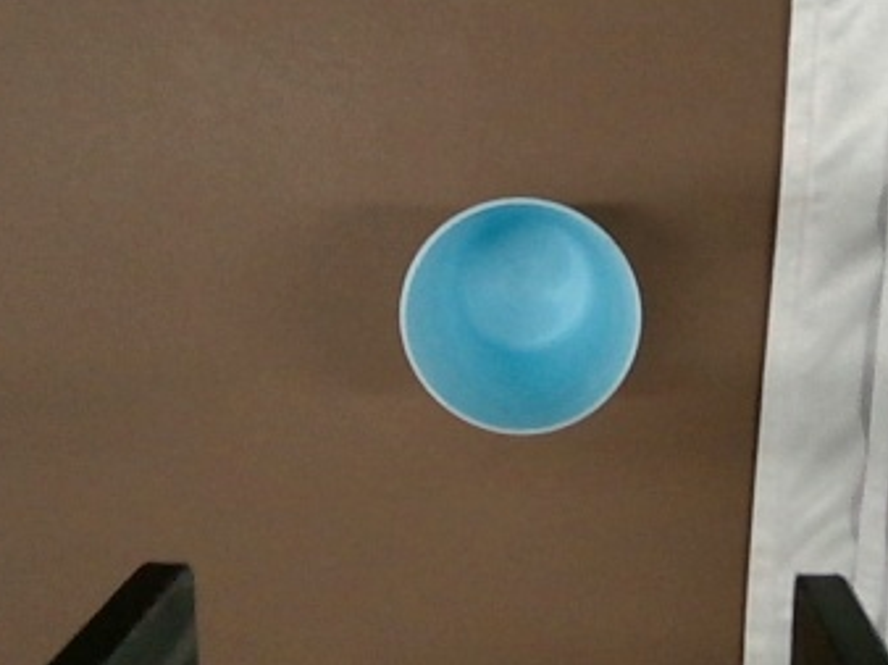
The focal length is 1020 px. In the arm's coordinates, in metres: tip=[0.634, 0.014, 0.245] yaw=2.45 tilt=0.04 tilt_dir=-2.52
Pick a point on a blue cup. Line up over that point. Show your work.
Blue cup: at (518, 300)
Spot straight below the gripper: (528, 371)
Gap right in the picture ≈ -0.003 m
Gap up in the picture ≈ 0.024 m
Picture right, in the arm's axes = (cos(yaw), sin(yaw)) = (cos(2.45), sin(2.45)) = (-0.770, 0.638)
Picture up, in the arm's axes = (-sin(yaw), cos(yaw)) = (-0.638, -0.770)
Move = gap right × picture right + gap up × picture up = -0.003 × (-0.770, 0.638) + 0.024 × (-0.638, -0.770) = (-0.013, -0.020) m
Target = tip + move = (0.634, 0.014) + (-0.013, -0.020) = (0.621, -0.006) m
Length of the move = √((-0.013)² + (-0.020)²) = 0.024 m
Lined up already (within 0.02 m)? 0.024 ≥ 0.02, so no
